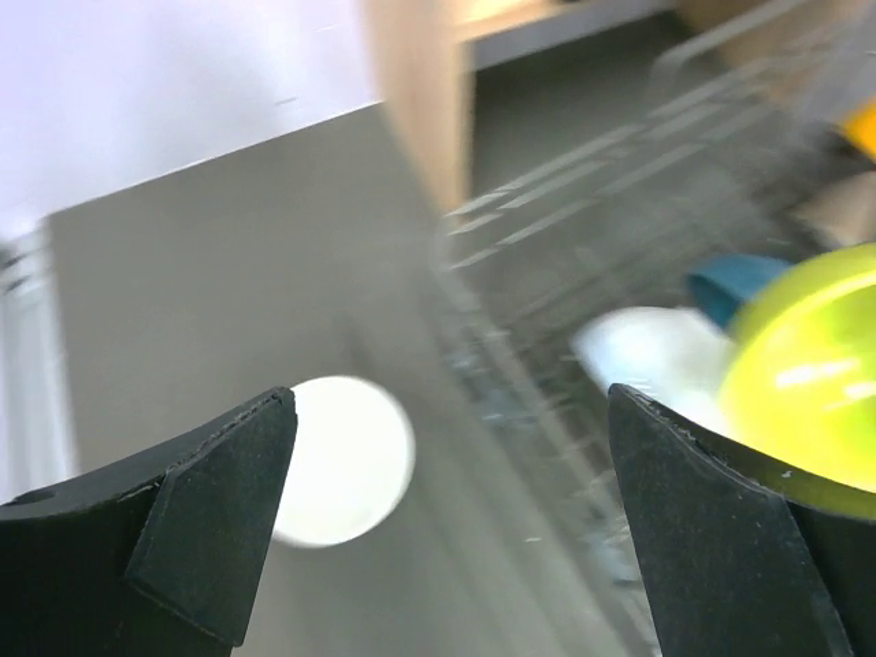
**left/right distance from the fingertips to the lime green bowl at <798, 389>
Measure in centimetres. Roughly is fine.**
14 to the right

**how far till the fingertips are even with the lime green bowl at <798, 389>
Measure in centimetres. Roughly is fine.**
3

